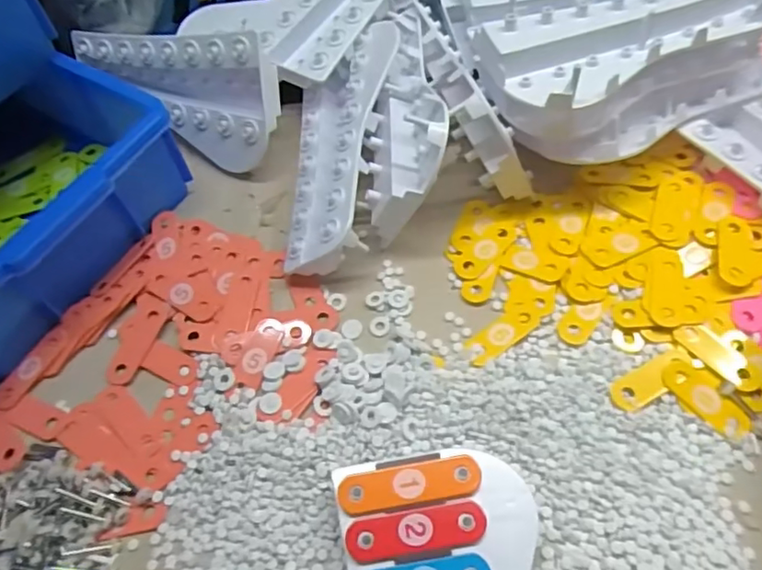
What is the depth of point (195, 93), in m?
0.527
